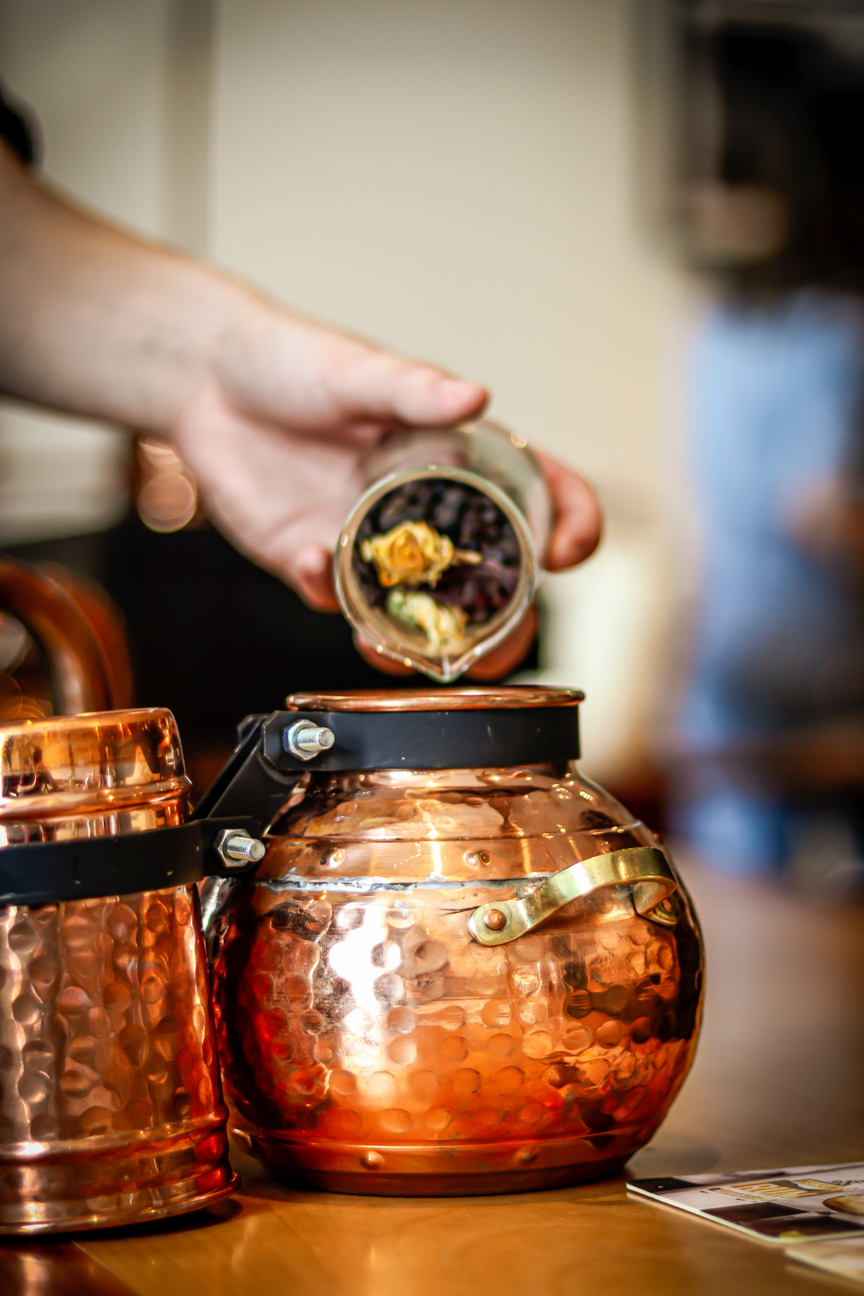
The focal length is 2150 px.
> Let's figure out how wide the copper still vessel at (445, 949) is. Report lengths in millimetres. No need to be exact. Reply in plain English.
The copper still vessel at (445, 949) is approximately 147 millimetres in width.
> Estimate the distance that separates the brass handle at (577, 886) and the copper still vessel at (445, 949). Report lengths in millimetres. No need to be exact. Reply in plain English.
The Euclidean distance from the brass handle at (577, 886) to the copper still vessel at (445, 949) measures 45 millimetres.
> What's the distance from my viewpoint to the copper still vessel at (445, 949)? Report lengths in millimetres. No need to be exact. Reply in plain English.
Seen from the camera, the copper still vessel at (445, 949) lies at a depth of 640 millimetres.
